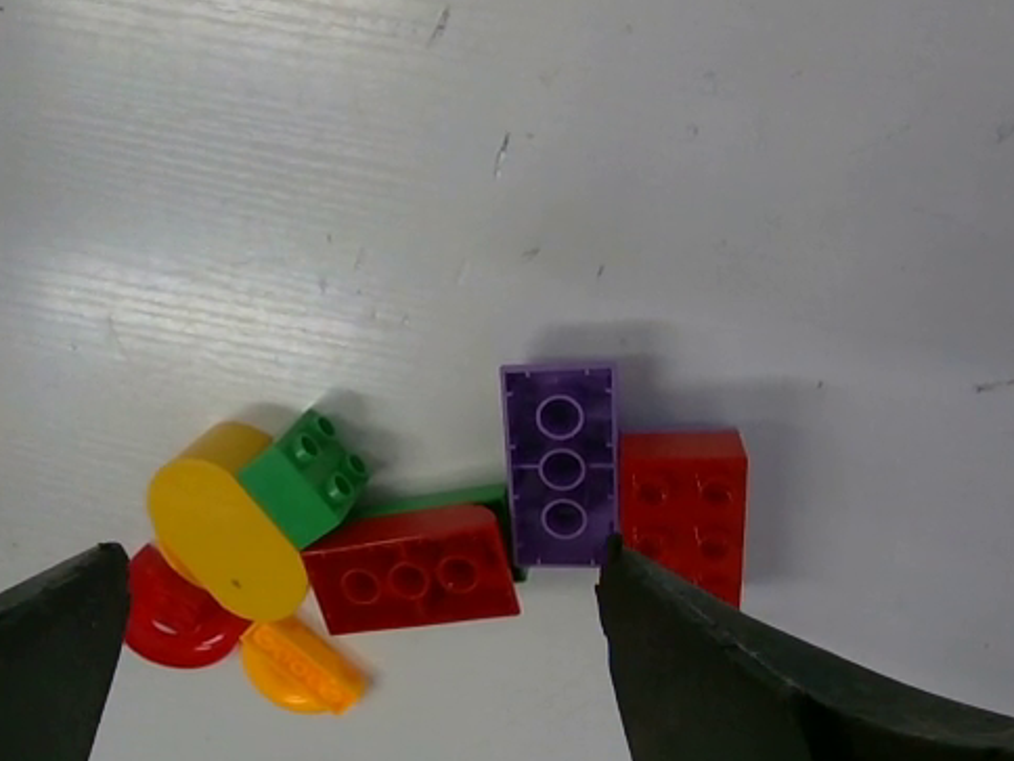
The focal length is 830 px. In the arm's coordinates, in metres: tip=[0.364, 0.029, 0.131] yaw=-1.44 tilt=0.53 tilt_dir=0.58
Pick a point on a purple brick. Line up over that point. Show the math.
Purple brick: at (562, 435)
Going straight down, the gripper lands at: (472, 375)
Gap right in the image ≈ 0.030 m
Gap up in the image ≈ -0.010 m
Image right, in the arm's axes = (cos(yaw), sin(yaw)) = (cos(-1.44), sin(-1.44)) = (0.130, -0.991)
Image up, in the arm's axes = (-sin(yaw), cos(yaw)) = (0.991, 0.130)
Move = gap right × image right + gap up × image up = 0.030 × (0.130, -0.991) + (-0.010) × (0.991, 0.130) = (-0.006, -0.031) m
New position = tip + move = (0.364, 0.029) + (-0.006, -0.031) = (0.358, -0.002) m
Distance to move = √((-0.006)² + (-0.031)²) = 0.032 m
Already lined up (within 0.02 m)? 0.032 ≥ 0.02, so no
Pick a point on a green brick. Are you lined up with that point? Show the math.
Green brick: at (304, 479)
Going straight down, the gripper lands at: (472, 375)
Gap right in the image ≈ -0.045 m
Gap up in the image ≈ -0.026 m
Image right, in the arm's axes = (cos(yaw), sin(yaw)) = (cos(-1.44), sin(-1.44)) = (0.130, -0.991)
Image up, in the arm's axes = (-sin(yaw), cos(yaw)) = (0.991, 0.130)
Move = gap right × image right + gap up × image up = -0.045 × (0.130, -0.991) + (-0.026) × (0.991, 0.130) = (-0.032, 0.041) m
New position = tip + move = (0.364, 0.029) + (-0.032, 0.041) = (0.332, 0.070) m
Distance to move = √((-0.032)² + 0.041²) = 0.052 m
Lined up (within 0.02 m)? 0.052 ≥ 0.02, so no
